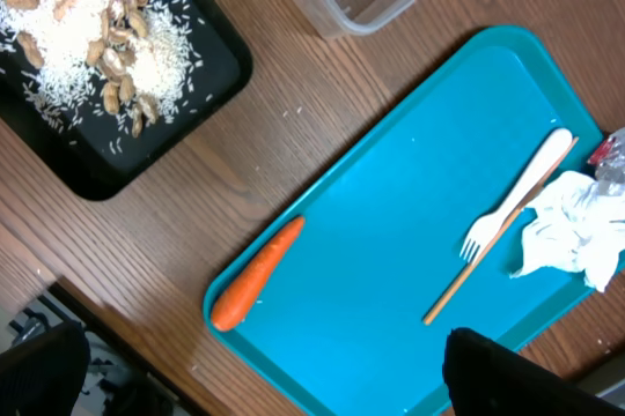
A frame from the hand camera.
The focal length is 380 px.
how far forward must the claw go to be level with the carrot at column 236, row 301
Measure in centimetres. 21.3 cm
In the direction the fingers point, how far is the black tray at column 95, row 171 ahead of the jaws? Measure in centimetres. 25.2 cm
Sideways distance, fingertips to the carrot? Measure in centimetres. left: 3.0 cm
Would the gripper have to move left or right to meet the black tray? left
